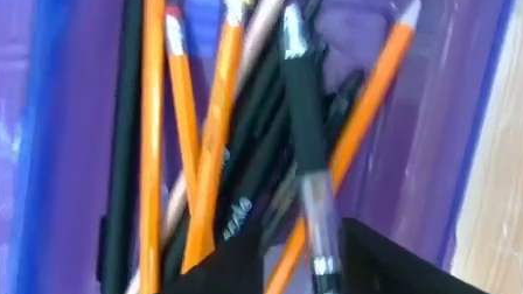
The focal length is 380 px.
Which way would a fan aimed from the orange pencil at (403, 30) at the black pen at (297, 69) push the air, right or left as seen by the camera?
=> left
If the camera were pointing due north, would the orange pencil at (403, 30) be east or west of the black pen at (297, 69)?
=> east
